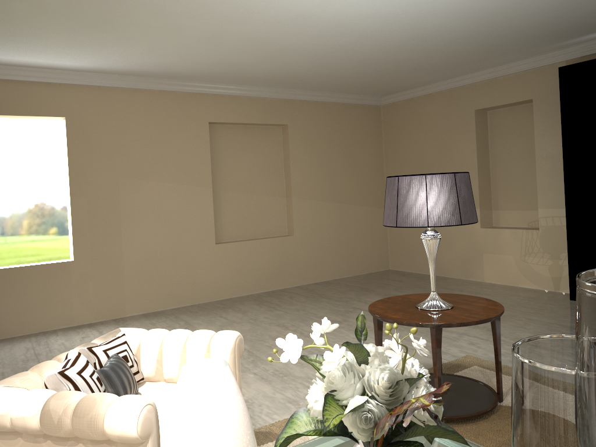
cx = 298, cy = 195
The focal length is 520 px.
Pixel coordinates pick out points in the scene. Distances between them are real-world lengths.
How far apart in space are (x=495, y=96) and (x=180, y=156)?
3437 millimetres

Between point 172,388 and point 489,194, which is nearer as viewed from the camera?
point 172,388

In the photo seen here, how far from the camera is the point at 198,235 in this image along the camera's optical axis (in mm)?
5504

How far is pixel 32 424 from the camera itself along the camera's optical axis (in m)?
1.57

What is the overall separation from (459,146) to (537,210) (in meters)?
1.12

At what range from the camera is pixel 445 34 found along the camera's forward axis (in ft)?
14.0

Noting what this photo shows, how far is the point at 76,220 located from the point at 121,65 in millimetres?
1502

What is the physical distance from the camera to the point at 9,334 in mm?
4497

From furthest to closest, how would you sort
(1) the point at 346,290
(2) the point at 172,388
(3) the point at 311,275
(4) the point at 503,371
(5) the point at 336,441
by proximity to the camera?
(3) the point at 311,275
(1) the point at 346,290
(4) the point at 503,371
(5) the point at 336,441
(2) the point at 172,388

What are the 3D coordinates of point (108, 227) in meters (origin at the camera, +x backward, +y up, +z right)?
(-4.99, -0.30, -1.83)

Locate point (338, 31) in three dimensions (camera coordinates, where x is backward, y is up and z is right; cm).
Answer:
(-403, 128, 32)

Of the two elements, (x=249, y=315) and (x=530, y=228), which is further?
(x=530, y=228)

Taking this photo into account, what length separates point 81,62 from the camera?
14.9 feet

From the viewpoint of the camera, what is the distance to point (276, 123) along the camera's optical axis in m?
6.08

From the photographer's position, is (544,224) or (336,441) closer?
(336,441)

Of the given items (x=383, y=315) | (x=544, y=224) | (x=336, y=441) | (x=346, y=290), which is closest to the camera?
(x=383, y=315)

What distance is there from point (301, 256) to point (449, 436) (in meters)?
4.96

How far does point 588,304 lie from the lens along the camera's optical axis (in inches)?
27.6

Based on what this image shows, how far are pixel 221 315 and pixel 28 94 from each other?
2.67 meters

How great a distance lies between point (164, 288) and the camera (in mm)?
5282

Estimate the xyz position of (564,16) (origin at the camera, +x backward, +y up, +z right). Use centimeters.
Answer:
(-393, 137, 203)

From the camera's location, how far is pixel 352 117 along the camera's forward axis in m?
6.74

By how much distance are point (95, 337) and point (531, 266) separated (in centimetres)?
426
